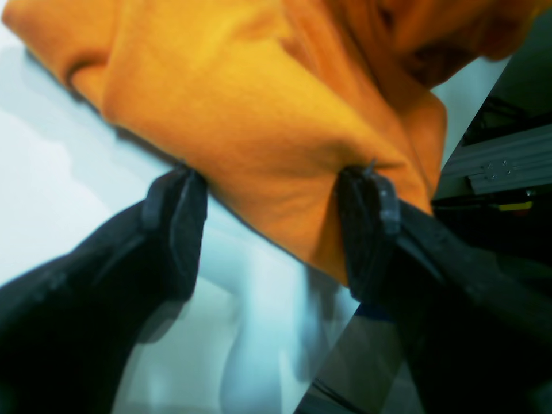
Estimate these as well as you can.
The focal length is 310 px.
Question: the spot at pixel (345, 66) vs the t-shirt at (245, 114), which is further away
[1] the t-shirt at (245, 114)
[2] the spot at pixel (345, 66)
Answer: [2]

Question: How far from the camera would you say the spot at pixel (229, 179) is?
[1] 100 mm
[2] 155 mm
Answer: [1]

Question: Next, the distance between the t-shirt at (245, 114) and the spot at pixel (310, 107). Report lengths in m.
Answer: 0.020 m

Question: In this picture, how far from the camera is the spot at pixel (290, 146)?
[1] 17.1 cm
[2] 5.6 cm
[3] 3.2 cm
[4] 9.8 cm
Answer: [4]

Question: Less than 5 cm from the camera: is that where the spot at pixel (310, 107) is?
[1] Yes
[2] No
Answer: [2]

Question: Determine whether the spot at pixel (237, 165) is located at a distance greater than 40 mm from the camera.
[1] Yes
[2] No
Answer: [1]

